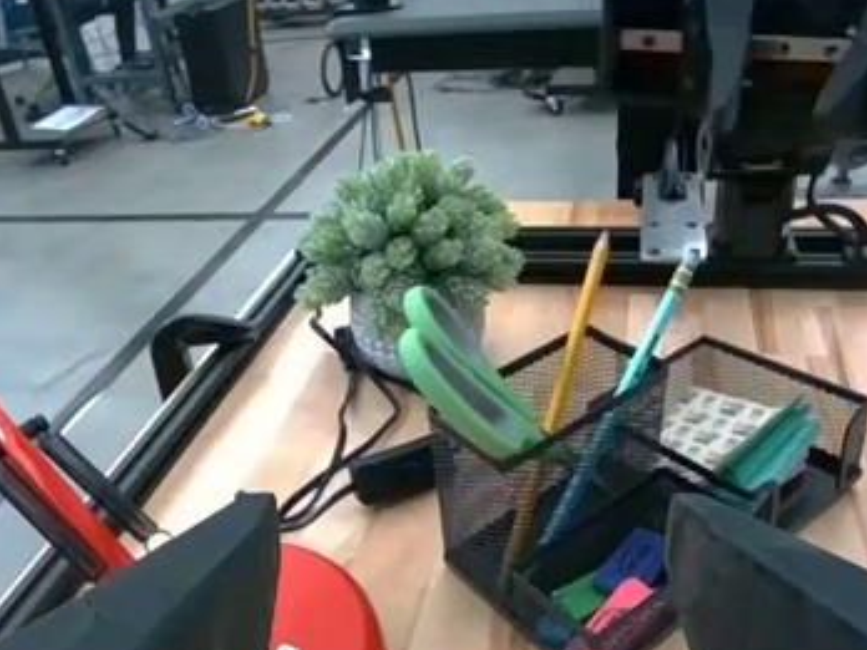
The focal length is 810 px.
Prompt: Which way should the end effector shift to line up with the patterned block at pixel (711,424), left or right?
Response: Right.

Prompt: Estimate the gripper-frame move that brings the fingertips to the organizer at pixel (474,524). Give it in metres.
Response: Right by 0.023 metres; down by 0.133 metres; forward by 0.235 metres.

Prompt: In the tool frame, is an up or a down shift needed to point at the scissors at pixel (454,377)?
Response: Down.

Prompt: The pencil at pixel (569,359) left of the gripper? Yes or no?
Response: No.

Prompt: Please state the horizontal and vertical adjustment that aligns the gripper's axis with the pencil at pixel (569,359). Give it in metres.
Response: Right by 0.068 metres; down by 0.062 metres.

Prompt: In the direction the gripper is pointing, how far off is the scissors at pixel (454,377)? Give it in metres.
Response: About 0.196 metres.

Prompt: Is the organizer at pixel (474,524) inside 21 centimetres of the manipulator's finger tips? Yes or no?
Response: No.

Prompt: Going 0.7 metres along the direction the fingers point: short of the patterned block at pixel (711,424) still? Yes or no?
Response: No.

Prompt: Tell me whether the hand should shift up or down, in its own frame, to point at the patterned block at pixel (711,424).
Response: Down.

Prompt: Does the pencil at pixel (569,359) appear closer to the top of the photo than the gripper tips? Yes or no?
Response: Yes.

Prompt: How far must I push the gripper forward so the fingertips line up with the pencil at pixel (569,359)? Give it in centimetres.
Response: About 26.3 centimetres.

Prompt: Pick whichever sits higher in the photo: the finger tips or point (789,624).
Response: The finger tips.

